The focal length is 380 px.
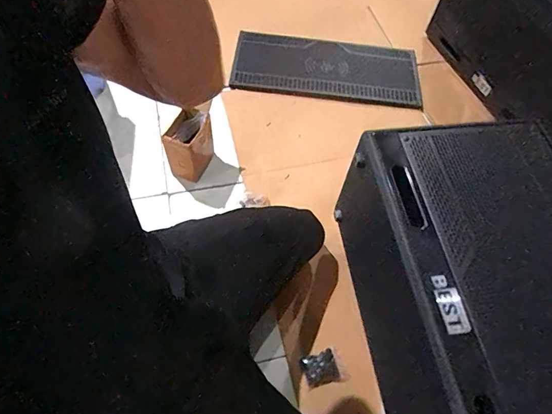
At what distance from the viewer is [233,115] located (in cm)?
99.3

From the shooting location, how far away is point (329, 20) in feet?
4.213

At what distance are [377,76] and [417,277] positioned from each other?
0.756m

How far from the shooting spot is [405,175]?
55.9 cm

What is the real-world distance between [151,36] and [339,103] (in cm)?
80.6

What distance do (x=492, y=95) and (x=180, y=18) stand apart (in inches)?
38.54

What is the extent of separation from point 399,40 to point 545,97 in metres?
0.439

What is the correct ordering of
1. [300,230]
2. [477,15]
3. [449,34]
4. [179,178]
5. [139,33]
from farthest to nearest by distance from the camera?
[449,34]
[477,15]
[179,178]
[300,230]
[139,33]

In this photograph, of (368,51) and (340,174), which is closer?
(340,174)

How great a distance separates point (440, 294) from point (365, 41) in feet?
3.181

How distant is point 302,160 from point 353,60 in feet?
1.237

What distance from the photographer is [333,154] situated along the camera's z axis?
38.07 inches

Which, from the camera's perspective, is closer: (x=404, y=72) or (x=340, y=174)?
(x=340, y=174)

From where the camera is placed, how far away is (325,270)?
0.803 m

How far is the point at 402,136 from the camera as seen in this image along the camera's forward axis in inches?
23.27

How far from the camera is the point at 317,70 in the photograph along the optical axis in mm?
1078

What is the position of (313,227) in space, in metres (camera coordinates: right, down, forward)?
(0.072, 0.040, 0.740)

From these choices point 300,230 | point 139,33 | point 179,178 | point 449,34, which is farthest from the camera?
point 449,34

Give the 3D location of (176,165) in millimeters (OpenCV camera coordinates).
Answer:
(-217, -89, 828)

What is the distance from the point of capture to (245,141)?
3.131ft

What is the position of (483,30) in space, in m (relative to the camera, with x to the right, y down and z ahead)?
(0.528, -0.449, 0.977)

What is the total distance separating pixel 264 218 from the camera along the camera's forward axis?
27.67 inches

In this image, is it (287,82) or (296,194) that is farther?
(287,82)
